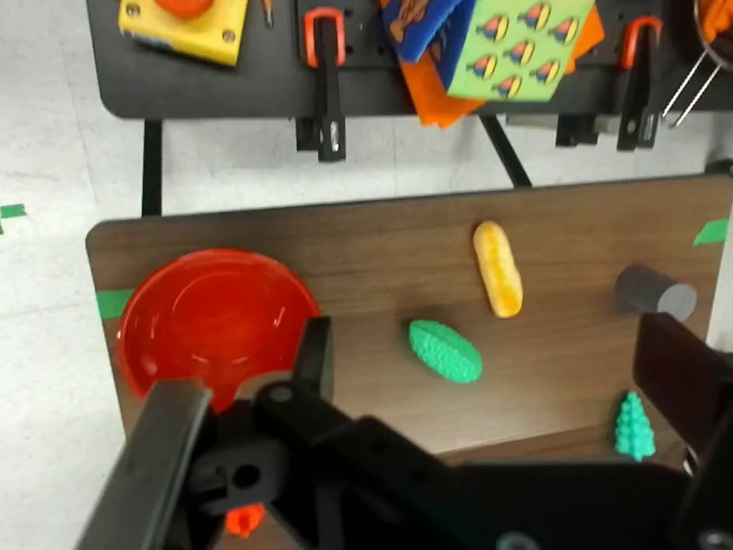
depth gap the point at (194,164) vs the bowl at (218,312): 23.7 inches
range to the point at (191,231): 18.4 inches
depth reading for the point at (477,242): 20.1 inches
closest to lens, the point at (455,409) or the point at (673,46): the point at (673,46)
